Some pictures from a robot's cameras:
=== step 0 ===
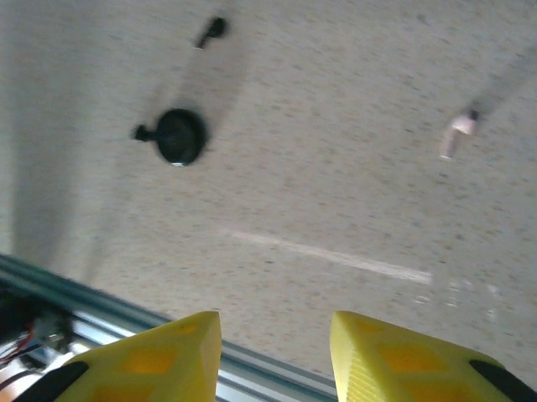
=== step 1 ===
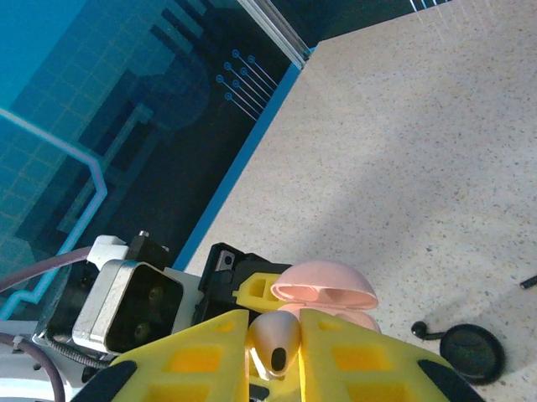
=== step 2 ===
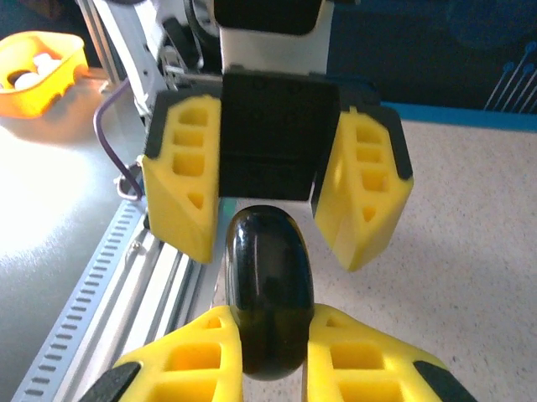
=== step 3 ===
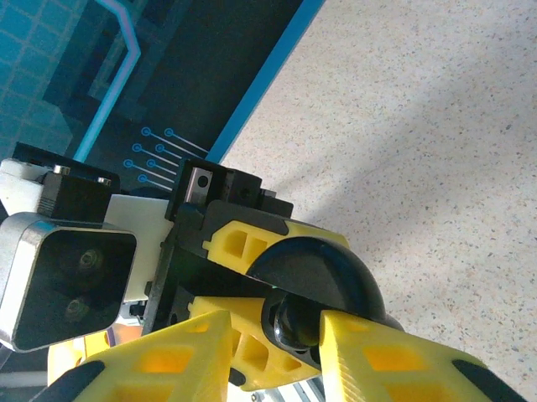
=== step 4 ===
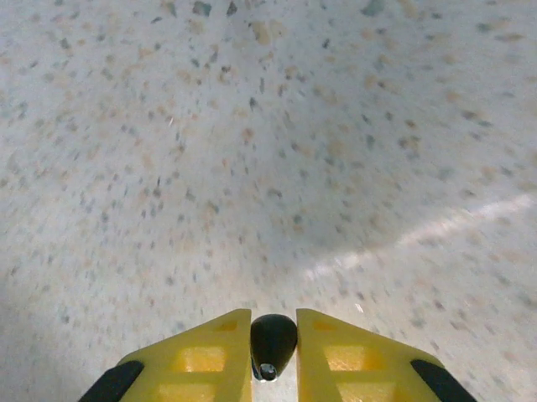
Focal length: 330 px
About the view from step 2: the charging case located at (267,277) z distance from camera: 77 millimeters.
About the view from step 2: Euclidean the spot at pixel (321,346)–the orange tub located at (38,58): 914 millimeters.
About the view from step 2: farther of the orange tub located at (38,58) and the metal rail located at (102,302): The orange tub.
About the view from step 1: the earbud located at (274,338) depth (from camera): 80 millimeters.
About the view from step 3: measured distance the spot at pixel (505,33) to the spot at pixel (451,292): 275 millimeters.
